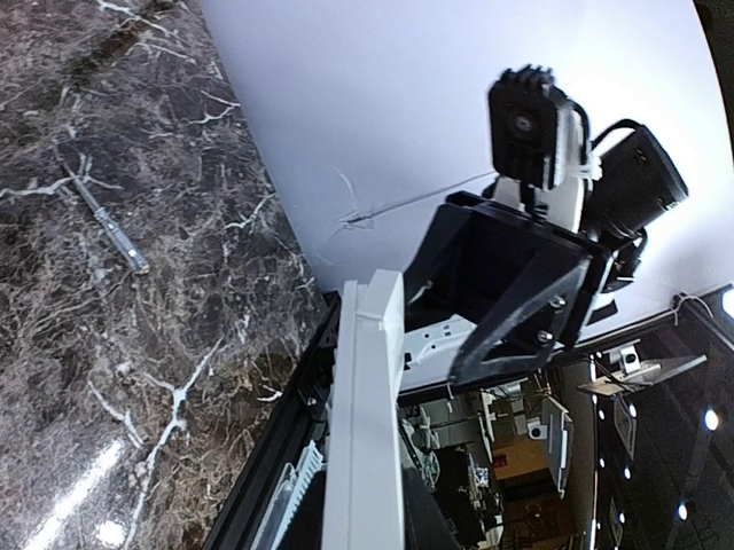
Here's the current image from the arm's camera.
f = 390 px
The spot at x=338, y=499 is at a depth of 6.6 cm.
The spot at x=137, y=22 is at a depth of 38.7 cm.
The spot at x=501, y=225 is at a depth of 19.3 cm.
